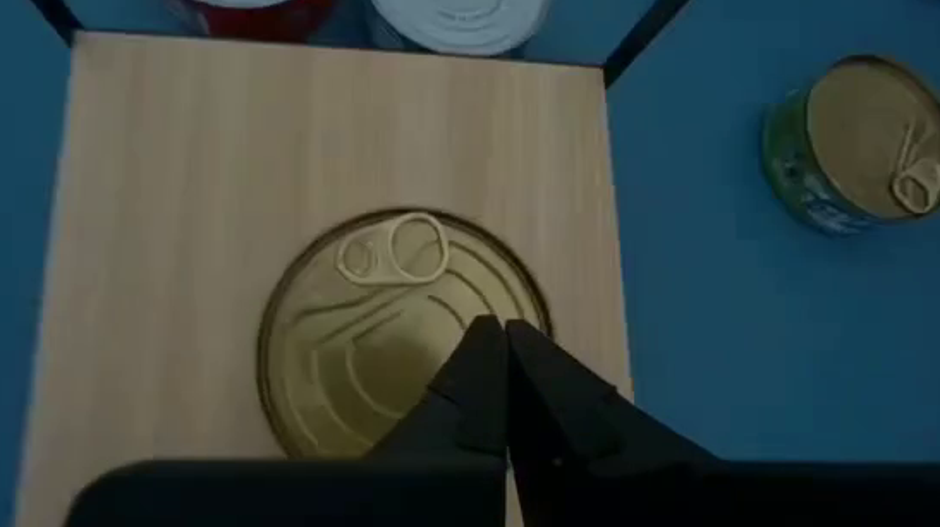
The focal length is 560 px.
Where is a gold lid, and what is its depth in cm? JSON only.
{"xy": [380, 296], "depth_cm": 17.0}
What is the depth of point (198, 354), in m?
0.184
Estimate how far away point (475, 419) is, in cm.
6.6
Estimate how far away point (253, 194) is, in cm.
19.9
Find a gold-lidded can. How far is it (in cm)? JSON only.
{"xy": [861, 143], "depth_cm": 26.9}
